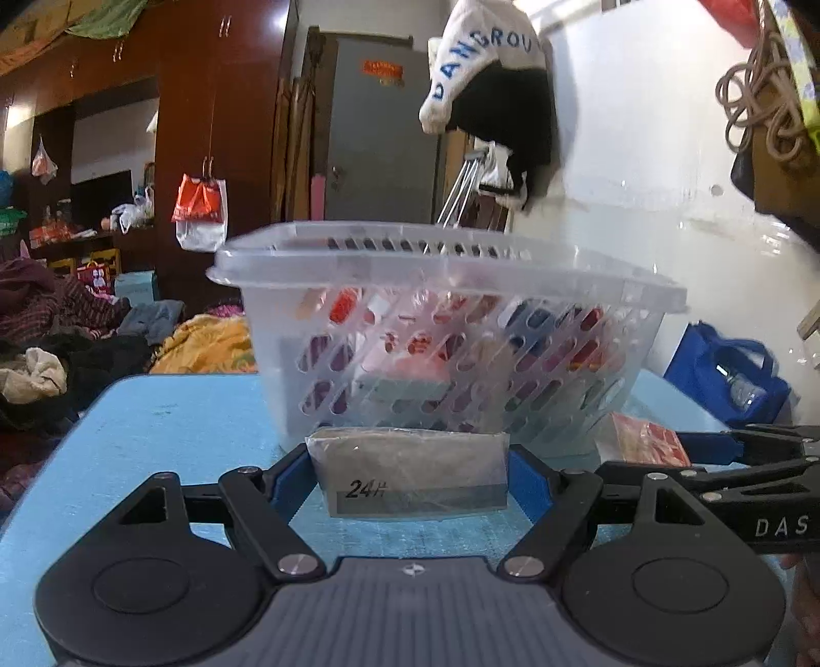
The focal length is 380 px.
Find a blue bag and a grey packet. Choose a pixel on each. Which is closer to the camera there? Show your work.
Blue bag: pixel (728, 375), depth: about 50.9 cm
Grey packet: pixel (410, 472), depth: about 13.1 cm
Comparison: 13.1 < 50.9
Closer to the camera: grey packet
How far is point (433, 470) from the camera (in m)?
0.13
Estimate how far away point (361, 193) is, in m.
2.39
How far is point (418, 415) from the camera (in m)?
0.21
